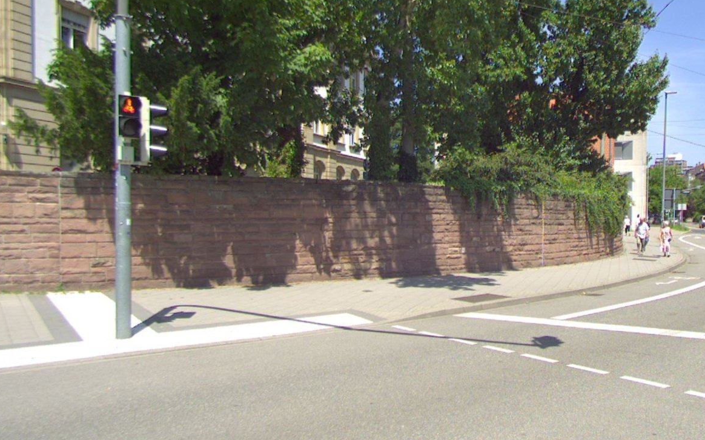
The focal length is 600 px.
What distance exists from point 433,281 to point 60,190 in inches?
316

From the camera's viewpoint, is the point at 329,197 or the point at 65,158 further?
the point at 329,197

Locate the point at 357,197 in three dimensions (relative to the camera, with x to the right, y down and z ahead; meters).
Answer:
(0.15, -0.54, 14.73)

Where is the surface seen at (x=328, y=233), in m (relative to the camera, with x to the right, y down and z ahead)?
(-0.53, 0.32, 14.46)

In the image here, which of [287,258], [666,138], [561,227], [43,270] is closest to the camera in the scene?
[43,270]

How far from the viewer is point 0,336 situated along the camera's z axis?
8629 millimetres

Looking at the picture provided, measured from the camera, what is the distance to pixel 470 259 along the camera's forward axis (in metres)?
16.5

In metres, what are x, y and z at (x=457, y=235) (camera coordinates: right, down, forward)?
(2.90, 0.39, 16.24)

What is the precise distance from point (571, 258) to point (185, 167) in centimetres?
1271

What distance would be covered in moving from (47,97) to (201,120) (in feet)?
9.20

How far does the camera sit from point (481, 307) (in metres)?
11.1

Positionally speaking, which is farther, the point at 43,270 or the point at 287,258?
the point at 287,258

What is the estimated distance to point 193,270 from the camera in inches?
528

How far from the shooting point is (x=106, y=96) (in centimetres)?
1177

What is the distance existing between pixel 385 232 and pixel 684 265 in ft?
40.4

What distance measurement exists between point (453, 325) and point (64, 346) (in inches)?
205

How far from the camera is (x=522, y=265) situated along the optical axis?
1785 cm

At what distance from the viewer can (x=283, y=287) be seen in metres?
13.0

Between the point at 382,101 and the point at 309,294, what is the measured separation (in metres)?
5.60

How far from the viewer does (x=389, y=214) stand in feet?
49.6

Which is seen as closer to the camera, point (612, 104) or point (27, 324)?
point (27, 324)

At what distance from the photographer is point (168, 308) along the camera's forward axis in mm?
10603

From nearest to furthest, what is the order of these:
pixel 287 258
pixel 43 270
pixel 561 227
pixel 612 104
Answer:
pixel 43 270
pixel 287 258
pixel 561 227
pixel 612 104
